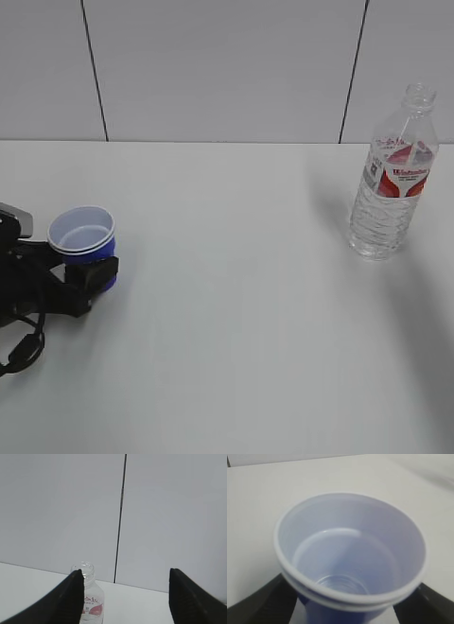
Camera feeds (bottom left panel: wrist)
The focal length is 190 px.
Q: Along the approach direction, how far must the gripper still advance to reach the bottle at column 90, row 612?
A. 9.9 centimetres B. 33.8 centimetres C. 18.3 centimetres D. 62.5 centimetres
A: A
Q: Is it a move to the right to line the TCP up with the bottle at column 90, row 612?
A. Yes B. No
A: B
